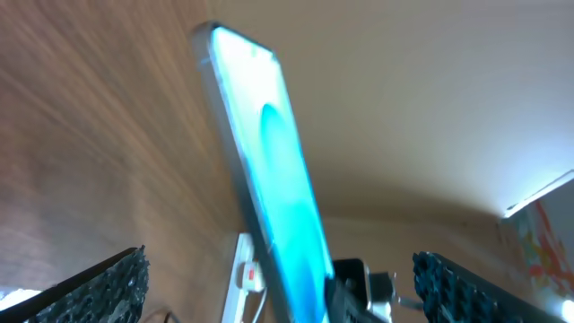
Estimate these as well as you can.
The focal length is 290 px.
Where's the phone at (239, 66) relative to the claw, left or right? Left
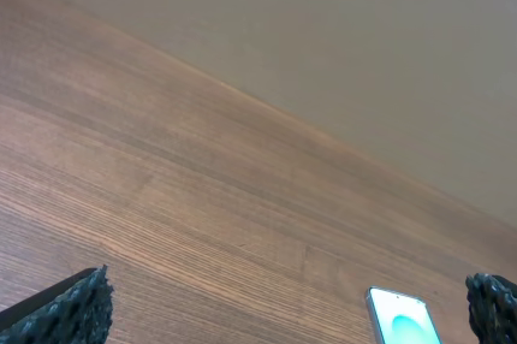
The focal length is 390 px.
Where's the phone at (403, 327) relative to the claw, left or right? Right
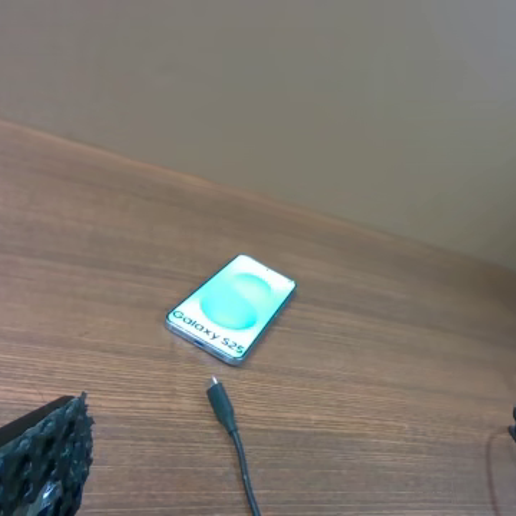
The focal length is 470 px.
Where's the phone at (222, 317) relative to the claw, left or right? Left
